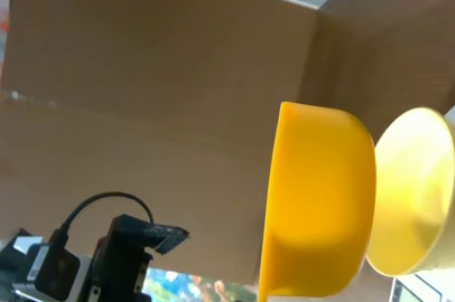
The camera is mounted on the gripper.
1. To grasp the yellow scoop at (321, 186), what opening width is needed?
roughly 0.029 m
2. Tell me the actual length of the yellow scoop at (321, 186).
Estimated 0.056 m.
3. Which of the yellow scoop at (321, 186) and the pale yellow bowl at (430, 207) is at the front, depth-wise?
Should be the yellow scoop.
